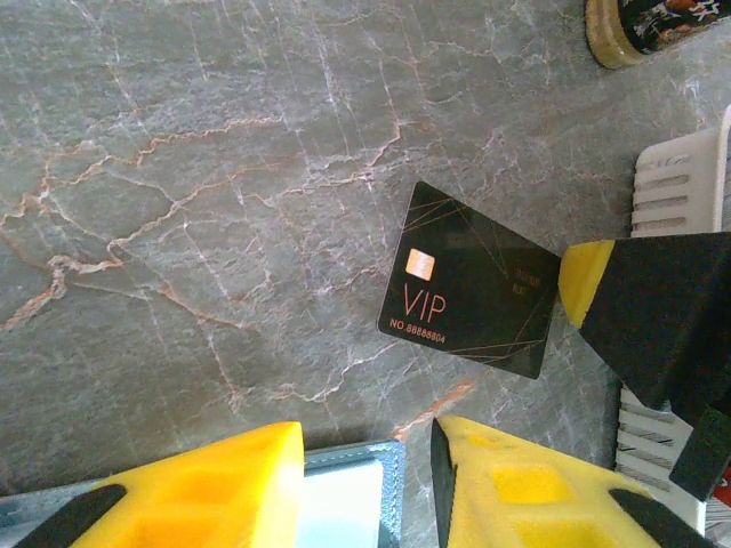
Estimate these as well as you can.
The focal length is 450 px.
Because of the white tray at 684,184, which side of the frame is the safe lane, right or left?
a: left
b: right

a

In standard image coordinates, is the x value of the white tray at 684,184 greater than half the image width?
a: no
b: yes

b

